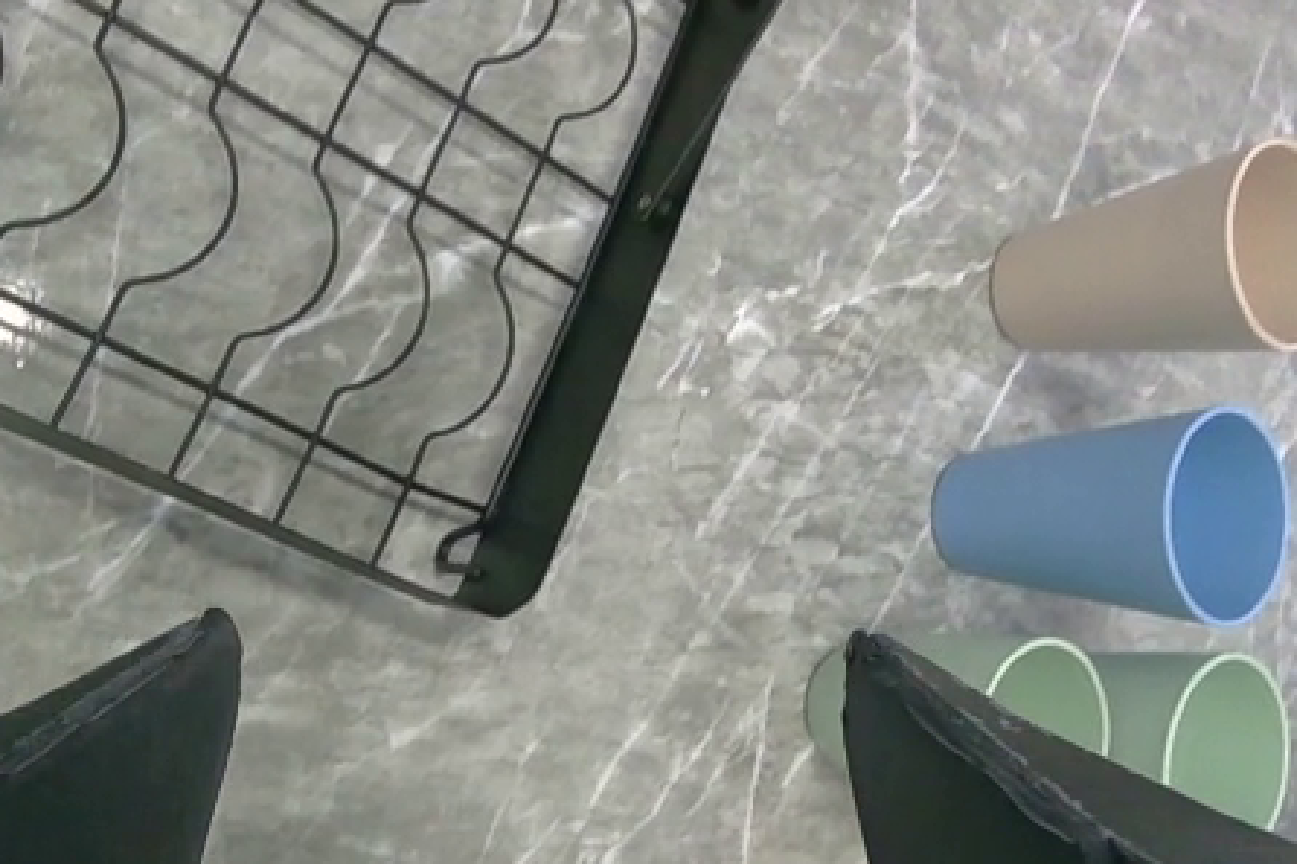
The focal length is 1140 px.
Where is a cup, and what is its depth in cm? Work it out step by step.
Location: (1153, 513)
Edge pixels: (1094, 597), (1130, 423)
Size in the image = √((1130 - 1094)² + (597 - 423)²) = 178 px
Real size ≈ 7.2 cm
Distance = focal length · real size / size in the image = 1140 · 7.2 / 178 = 46.1 cm
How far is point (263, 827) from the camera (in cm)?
38.0
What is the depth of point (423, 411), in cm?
40.5
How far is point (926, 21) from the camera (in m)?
0.538
